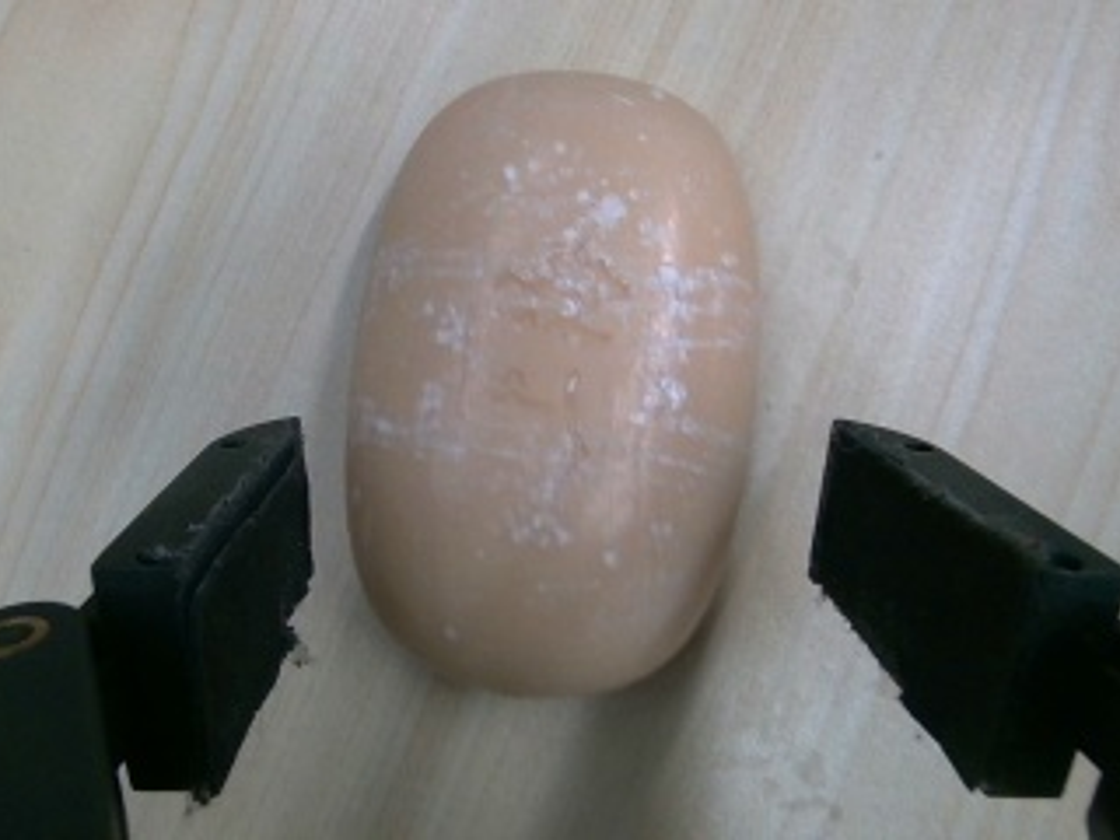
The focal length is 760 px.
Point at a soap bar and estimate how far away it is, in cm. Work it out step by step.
Location: (554, 348)
Edge pixels: (525, 690), (580, 76)
Size in the image = √((580 − 525)² + (690 − 76)²) = 616 px
True size ≈ 8.9 cm
Distance from the camera = focal length × true size / size in the image = 760 × 8.9 / 616 = 11.0 cm
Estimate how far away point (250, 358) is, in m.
0.13
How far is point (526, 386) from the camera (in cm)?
10.2
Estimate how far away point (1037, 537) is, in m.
0.07
